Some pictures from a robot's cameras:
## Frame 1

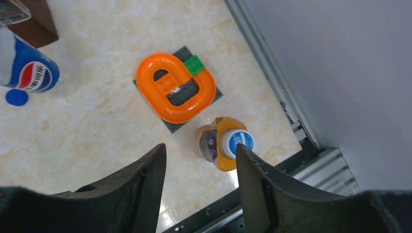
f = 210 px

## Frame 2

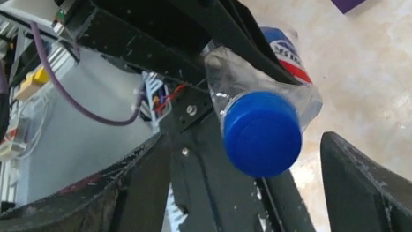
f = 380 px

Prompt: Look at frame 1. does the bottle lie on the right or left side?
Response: left

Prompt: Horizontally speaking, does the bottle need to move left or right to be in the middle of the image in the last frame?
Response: left

